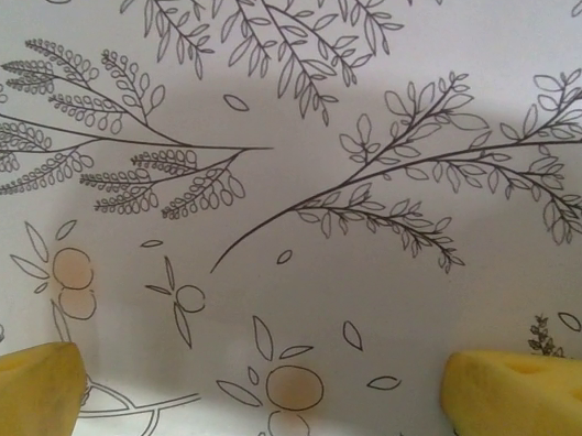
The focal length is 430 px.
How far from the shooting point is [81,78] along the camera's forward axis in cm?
9.3

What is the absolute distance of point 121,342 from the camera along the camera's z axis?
0.10 m

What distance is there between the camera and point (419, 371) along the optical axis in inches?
3.60

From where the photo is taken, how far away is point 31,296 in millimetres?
103

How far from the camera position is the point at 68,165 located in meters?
0.10

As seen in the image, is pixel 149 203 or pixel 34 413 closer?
pixel 34 413

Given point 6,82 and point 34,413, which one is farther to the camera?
point 6,82

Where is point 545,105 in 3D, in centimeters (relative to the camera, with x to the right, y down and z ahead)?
(4.8, -2.1, 8.0)

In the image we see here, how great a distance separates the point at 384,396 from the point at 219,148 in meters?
0.06

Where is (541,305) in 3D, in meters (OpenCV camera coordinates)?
(0.050, 0.017, 0.086)

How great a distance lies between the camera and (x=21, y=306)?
0.340 ft

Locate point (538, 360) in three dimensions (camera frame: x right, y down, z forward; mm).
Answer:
(47, 27, 82)

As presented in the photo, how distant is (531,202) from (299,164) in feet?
0.15

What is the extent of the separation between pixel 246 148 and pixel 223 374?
0.05 m

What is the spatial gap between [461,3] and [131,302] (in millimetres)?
94

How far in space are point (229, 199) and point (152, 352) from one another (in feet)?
0.13

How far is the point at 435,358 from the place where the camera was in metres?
0.09

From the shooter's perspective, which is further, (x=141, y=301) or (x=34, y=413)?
(x=141, y=301)

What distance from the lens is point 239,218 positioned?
0.302ft

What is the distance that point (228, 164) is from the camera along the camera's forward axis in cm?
9.1

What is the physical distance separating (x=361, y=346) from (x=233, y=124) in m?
0.05
